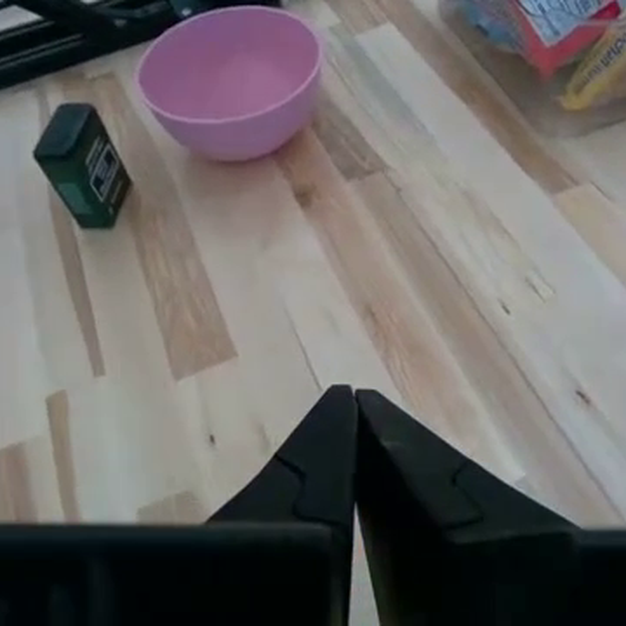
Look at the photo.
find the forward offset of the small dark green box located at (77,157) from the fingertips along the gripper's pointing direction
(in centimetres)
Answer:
32.4
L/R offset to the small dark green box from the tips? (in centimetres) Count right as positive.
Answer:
-17.5
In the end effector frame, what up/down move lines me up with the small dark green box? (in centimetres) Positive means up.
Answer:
2.1
